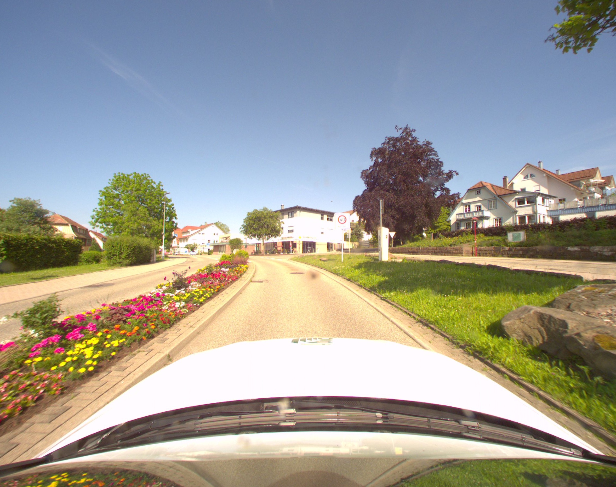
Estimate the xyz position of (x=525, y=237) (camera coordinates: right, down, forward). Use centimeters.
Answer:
(1793, -45, 2086)

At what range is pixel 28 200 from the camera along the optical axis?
28049 millimetres

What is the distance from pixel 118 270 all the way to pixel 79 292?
826 centimetres

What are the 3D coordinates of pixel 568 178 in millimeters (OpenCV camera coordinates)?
(47440, -11696, 45927)

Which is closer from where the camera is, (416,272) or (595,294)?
(595,294)

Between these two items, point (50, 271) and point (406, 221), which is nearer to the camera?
point (50, 271)

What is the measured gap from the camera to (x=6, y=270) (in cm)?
1400

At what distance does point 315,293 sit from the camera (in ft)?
25.2

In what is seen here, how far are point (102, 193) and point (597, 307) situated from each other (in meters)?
38.0

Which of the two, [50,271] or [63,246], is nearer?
[50,271]

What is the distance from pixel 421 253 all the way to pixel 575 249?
12.2 meters

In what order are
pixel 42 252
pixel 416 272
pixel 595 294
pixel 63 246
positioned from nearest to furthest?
pixel 595 294, pixel 416 272, pixel 42 252, pixel 63 246

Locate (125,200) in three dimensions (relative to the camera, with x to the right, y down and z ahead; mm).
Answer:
(-20681, -4737, 28731)

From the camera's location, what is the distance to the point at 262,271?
14.9m

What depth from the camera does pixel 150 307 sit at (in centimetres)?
455

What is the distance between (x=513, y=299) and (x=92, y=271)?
19.1m

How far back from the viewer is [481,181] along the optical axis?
4068 cm

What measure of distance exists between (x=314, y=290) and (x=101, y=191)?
3750 centimetres

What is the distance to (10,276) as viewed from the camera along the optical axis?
12819 millimetres

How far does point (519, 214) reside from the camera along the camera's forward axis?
117 feet

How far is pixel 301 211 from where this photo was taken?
49.0m

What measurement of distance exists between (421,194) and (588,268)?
23.6 meters

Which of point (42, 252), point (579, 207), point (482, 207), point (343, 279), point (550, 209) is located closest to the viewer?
point (343, 279)
